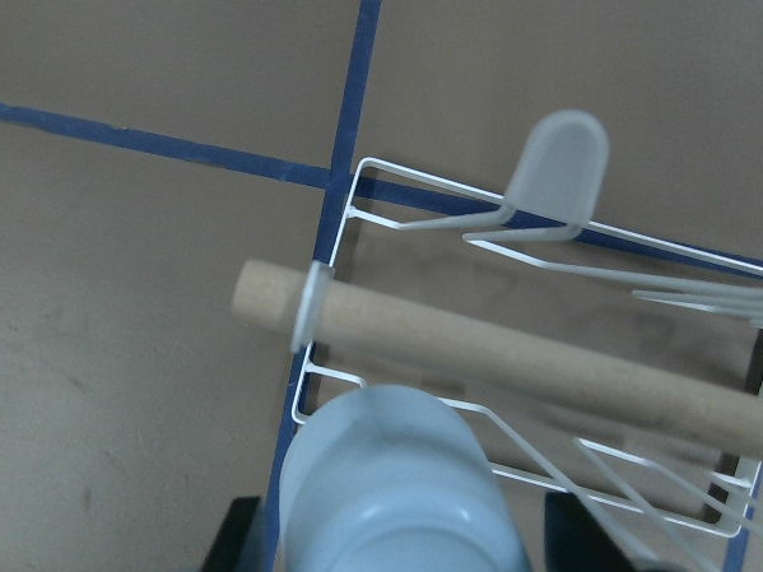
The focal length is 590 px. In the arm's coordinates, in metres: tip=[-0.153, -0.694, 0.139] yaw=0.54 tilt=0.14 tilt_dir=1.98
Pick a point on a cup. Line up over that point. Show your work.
Cup: pixel (394, 510)
Where the gripper would land: (401, 519)
Gap right in the picture: about -0.003 m
Gap up in the picture: about 0.008 m
Picture right, in the arm's axes = (cos(yaw), sin(yaw)) = (cos(0.54), sin(0.54)) = (0.858, 0.514)
Picture up, in the arm's axes = (-sin(yaw), cos(yaw)) = (-0.514, 0.858)
Move = gap right * picture right + gap up * picture up = -0.003 * (0.858, 0.514) + 0.008 * (-0.514, 0.858) = (-0.007, 0.005) m
New position = tip + move = (-0.153, -0.694) + (-0.007, 0.005) = (-0.160, -0.689) m
Distance to move = sqrt((-0.007)^2 + 0.005^2) = 0.009 m
Lined up to begin with (within 0.02 m)? 0.009 < 0.02, so yes
